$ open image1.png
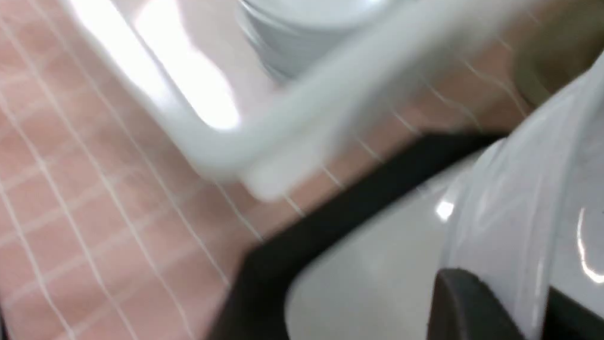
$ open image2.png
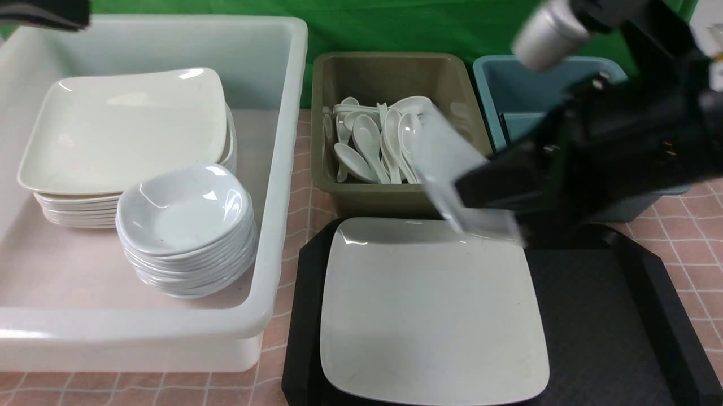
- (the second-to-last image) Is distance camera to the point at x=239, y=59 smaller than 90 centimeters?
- yes
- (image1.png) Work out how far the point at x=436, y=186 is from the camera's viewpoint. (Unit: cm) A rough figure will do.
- 42 centimeters
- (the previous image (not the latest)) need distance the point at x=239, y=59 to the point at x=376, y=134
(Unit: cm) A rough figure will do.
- 14 centimeters
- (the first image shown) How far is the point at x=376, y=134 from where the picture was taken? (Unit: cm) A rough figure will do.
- 44 centimeters
